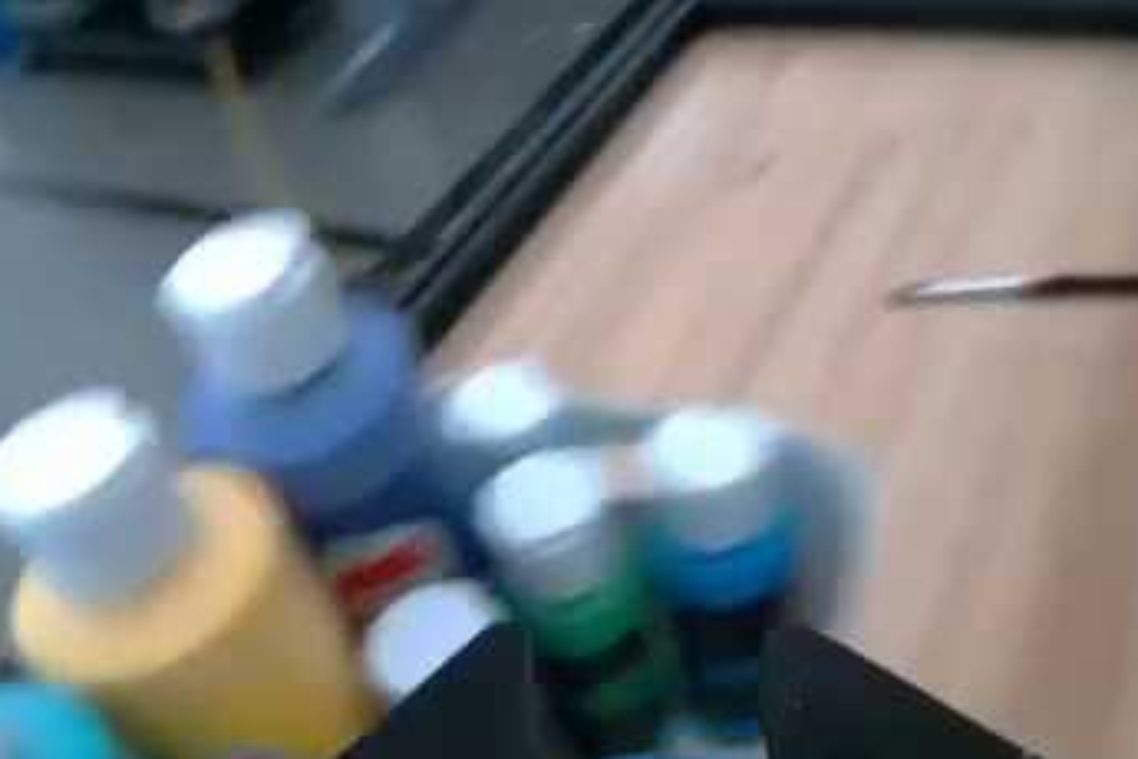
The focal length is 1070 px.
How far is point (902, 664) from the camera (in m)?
0.300
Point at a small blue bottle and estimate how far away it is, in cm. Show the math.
Location: (720, 539)
Edges: (651, 574), (793, 570)
Apparent size = sqrt((793 - 651)^2 + (574 - 570)^2) = 142 px
Actual size ≈ 3.2 cm
Depth = focal length * actual size / apparent size = 1070 * 3.2 / 142 = 24.1 cm
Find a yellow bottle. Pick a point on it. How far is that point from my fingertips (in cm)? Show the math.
Where the fingertips would meet: at (655, 681), depth ≈ 11.0 cm
Yellow bottle: at (176, 618), depth ≈ 17.5 cm
Ahead = object depth - fingertip depth = 17.5 - 11.0 = 6.5 cm
Right of the fingertips ≈ -7.2 cm
Down from the fingertips ≈ 0.1 cm
Straight-line distance = sqrt(ahead^2 + right^2 + down^2) = sqrt(6.5^2 + (-7.2)^2 + 0.1^2) = 9.7 cm
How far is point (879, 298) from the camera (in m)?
0.410
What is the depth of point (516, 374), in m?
0.258
